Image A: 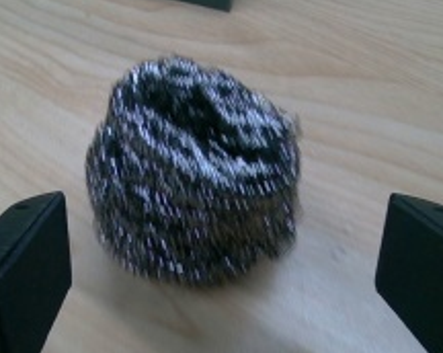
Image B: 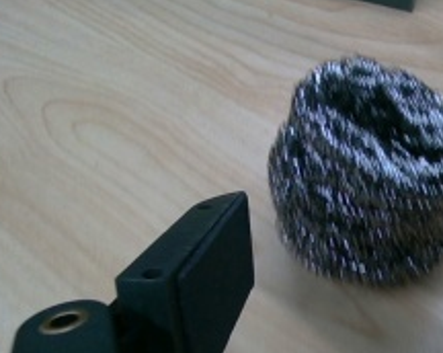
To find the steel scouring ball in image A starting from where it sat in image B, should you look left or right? Left.
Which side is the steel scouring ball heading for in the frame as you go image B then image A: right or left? Left.
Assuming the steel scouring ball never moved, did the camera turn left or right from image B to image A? Right.
